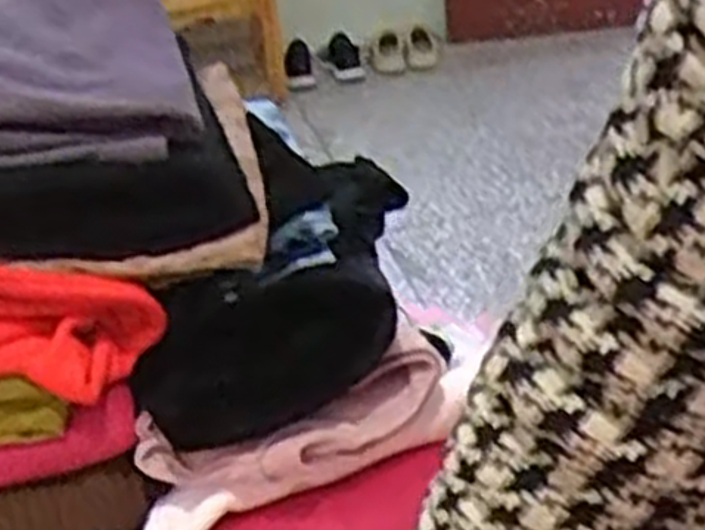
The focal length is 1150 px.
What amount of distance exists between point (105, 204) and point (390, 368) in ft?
0.67

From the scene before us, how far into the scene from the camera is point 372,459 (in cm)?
73.8

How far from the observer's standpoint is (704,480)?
0.33 meters

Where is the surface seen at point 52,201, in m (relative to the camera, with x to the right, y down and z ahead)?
(-0.179, -0.038, 0.678)

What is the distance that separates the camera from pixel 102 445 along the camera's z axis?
0.73 m

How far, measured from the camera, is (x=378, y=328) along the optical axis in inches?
28.05

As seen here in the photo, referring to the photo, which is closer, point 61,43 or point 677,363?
point 677,363

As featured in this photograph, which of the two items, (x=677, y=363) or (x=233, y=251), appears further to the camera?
(x=233, y=251)

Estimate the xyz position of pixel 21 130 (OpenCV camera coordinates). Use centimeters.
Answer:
(-19.4, -7.9, 66.8)

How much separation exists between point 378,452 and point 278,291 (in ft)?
0.42

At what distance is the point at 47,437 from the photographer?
2.320 feet

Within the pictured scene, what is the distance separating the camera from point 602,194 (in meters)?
0.33

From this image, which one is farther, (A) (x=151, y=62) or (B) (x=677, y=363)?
(A) (x=151, y=62)

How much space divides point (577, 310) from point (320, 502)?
1.421 ft

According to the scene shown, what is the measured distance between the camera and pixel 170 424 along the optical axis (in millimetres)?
681

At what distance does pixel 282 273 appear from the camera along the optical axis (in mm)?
769

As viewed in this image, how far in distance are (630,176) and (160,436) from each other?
466mm

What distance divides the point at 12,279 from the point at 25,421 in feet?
0.29

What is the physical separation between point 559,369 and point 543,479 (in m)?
0.04

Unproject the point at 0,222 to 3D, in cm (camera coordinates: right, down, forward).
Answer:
(-20.7, -2.5, 66.4)

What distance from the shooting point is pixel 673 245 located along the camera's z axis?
299 millimetres
